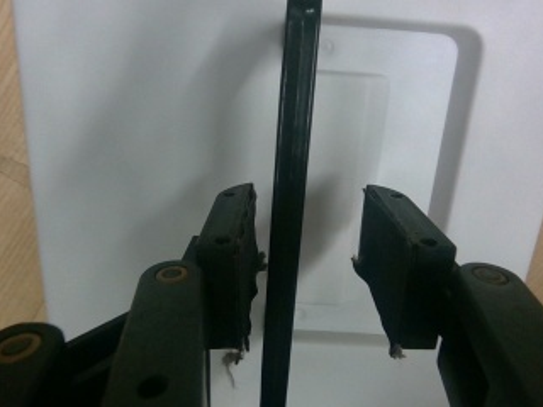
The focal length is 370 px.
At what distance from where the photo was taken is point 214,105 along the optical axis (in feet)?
0.417

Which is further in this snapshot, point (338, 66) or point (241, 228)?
point (338, 66)

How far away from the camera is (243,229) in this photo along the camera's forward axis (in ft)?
0.278

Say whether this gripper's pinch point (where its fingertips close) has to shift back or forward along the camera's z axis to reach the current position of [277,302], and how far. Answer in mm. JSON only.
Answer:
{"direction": "back", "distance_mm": 30}

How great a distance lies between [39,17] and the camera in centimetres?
11.9

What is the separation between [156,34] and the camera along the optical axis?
0.121 meters

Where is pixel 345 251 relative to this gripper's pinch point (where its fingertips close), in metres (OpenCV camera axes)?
(0.017, 0.012, 0.028)

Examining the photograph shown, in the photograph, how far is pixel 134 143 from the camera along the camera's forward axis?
0.130 m

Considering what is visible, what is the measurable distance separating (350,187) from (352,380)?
0.082 m

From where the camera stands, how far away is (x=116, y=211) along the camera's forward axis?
0.136m

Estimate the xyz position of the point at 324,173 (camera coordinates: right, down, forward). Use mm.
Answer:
(19, -11, 134)

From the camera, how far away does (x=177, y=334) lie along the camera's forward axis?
57 millimetres

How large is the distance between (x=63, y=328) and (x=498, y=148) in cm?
18.1

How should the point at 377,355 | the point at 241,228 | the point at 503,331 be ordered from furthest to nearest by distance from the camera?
the point at 377,355 → the point at 241,228 → the point at 503,331

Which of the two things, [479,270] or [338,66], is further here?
[338,66]

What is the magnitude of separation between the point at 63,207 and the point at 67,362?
8.9 cm

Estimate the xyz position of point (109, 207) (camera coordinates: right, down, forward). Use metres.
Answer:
(-0.060, 0.002, 0.136)

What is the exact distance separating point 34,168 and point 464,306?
0.458 feet

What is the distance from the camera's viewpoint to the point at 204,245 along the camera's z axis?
0.075m

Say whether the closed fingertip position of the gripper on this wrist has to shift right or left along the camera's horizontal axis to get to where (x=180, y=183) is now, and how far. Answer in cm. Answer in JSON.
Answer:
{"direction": "left", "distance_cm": 4.4}

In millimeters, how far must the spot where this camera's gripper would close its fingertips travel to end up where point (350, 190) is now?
31

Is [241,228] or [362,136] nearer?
[241,228]

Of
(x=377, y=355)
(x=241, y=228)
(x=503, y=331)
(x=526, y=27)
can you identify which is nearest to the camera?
(x=503, y=331)

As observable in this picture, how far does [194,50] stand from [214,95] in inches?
0.63

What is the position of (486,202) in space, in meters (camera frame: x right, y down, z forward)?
(0.081, 0.000, 0.137)

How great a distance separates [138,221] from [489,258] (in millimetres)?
137

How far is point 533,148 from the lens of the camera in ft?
0.430
